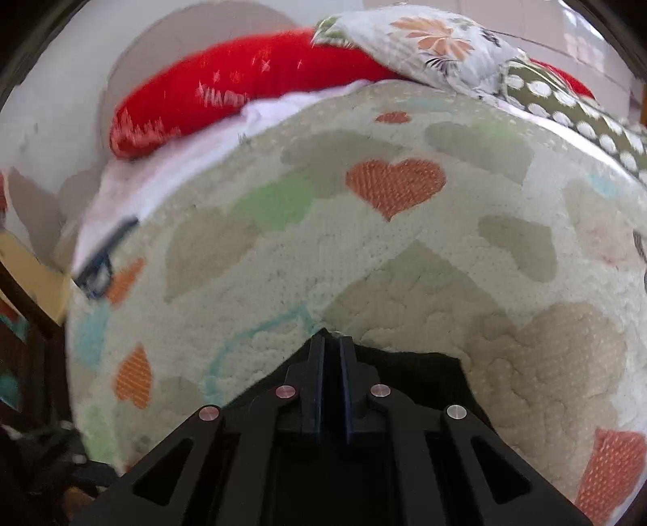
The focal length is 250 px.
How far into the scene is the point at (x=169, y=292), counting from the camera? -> 190 millimetres
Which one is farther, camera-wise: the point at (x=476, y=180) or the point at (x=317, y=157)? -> the point at (x=317, y=157)
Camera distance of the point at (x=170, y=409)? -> 127 millimetres
